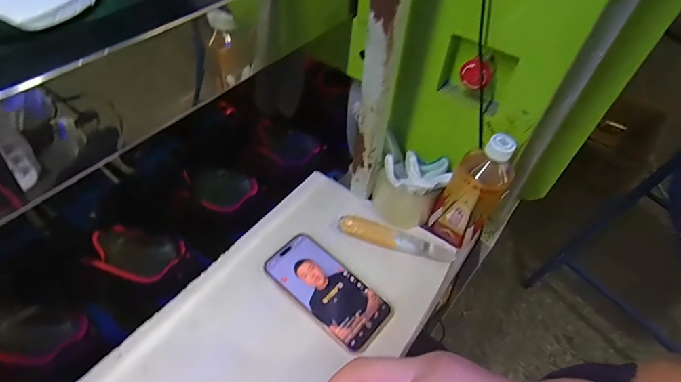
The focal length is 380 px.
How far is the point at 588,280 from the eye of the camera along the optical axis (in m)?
1.460

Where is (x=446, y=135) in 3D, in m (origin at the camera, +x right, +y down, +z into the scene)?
(0.164, -0.087, 0.590)

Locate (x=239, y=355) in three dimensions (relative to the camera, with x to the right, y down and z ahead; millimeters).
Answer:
(-119, 194, 449)

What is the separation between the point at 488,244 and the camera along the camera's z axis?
0.637 metres

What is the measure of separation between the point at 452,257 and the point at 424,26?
0.309 m

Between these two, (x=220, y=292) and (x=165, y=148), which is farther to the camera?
(x=165, y=148)

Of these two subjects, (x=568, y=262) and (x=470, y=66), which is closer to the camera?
(x=470, y=66)

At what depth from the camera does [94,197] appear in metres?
0.686

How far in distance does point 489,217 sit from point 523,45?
355 mm

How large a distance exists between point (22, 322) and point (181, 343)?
167 mm

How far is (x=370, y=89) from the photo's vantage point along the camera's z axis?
446mm

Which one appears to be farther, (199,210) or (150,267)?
(199,210)

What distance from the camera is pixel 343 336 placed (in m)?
0.450

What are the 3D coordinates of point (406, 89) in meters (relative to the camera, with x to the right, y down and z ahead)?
(0.093, -0.144, 0.537)

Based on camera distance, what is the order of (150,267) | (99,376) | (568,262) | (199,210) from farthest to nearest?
(568,262)
(199,210)
(150,267)
(99,376)

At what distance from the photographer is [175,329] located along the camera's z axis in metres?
0.452

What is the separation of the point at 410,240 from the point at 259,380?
0.263 metres

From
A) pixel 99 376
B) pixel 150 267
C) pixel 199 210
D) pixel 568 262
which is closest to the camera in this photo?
pixel 99 376

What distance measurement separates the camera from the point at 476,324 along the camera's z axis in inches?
53.98

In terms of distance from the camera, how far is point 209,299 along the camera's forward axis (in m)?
0.478

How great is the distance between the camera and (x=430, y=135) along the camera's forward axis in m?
0.615

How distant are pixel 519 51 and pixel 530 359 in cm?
127.2

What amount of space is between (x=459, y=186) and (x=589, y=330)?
1378 mm
